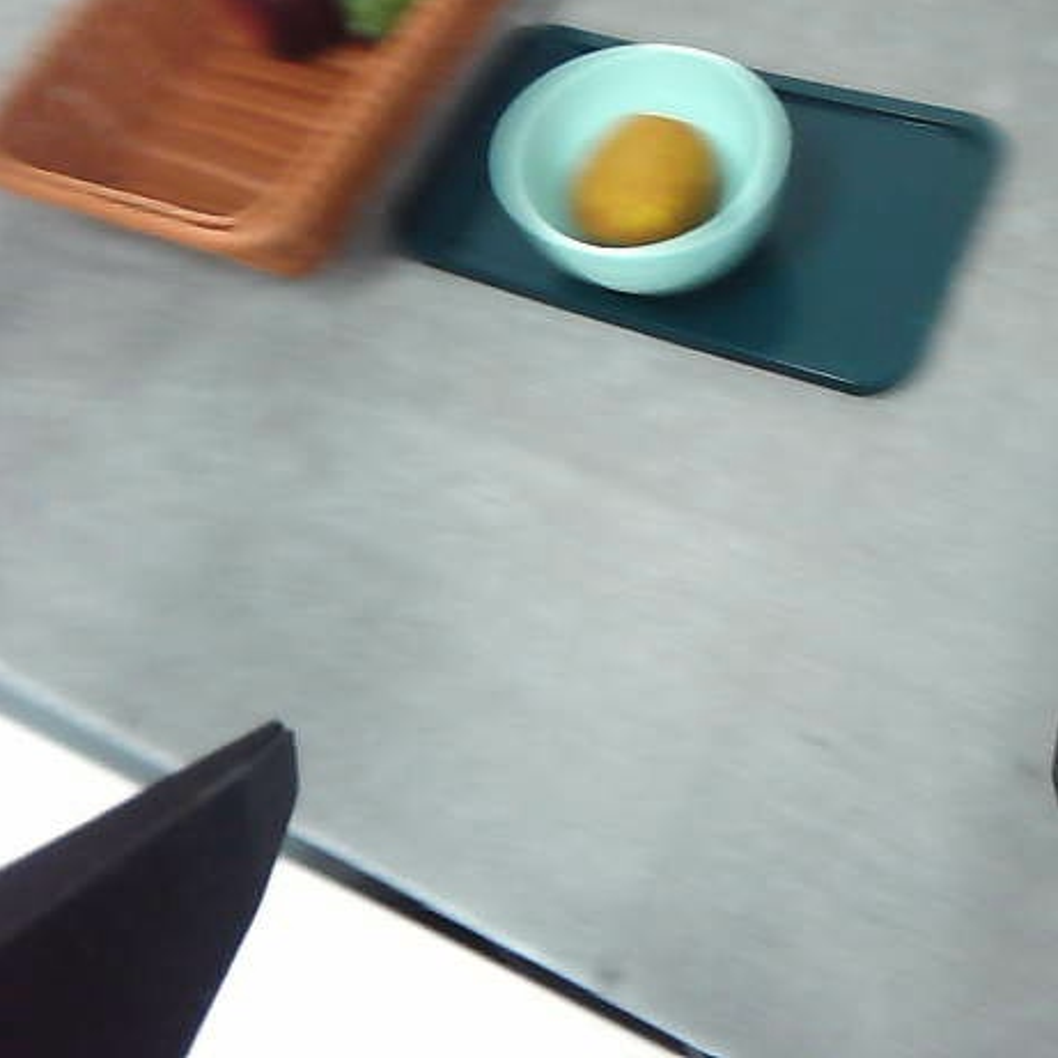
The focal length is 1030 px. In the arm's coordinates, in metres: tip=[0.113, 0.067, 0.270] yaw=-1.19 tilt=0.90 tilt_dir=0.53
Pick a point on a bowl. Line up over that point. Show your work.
Bowl: at (551, 127)
Spot straight below the gripper: (805, 970)
Offset right in the image ≈ -0.093 m
Offset up in the image ≈ 0.343 m
Image right, in the arm's axes = (cos(yaw), sin(yaw)) = (cos(-1.19), sin(-1.19)) = (0.372, -0.928)
Image up, in the arm's axes = (-sin(yaw), cos(yaw)) = (0.928, 0.372)
Move = offset right * image right + offset up * image up = -0.093 * (0.372, -0.928) + 0.343 * (0.928, 0.372) = (0.284, 0.214) m
New position = tip + move = (0.113, 0.067) + (0.284, 0.214) = (0.397, 0.281) m
Length of the move = sqrt(0.284^2 + 0.214^2) = 0.356 m
Lined up before moving (within 0.02 m)? 0.356 >= 0.02, so no
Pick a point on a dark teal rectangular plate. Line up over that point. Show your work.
Dark teal rectangular plate: at (831, 306)
Spot straight below the gripper: (805, 970)
Offset right in the image ≈ 0.026 m
Offset up in the image ≈ 0.269 m
Image right, in the arm's axes = (cos(yaw), sin(yaw)) = (cos(-1.19), sin(-1.19)) = (0.372, -0.928)
Image up, in the arm's axes = (-sin(yaw), cos(yaw)) = (0.928, 0.372)
Move = offset right * image right + offset up * image up = 0.026 * (0.372, -0.928) + 0.269 * (0.928, 0.372) = (0.259, 0.076) m
New position = tip + move = (0.113, 0.067) + (0.259, 0.076) = (0.372, 0.143) m
Length of the move = sqrt(0.259^2 + 0.076^2) = 0.270 m
Lined up before moving (within 0.02 m)? 0.270 >= 0.02, so no
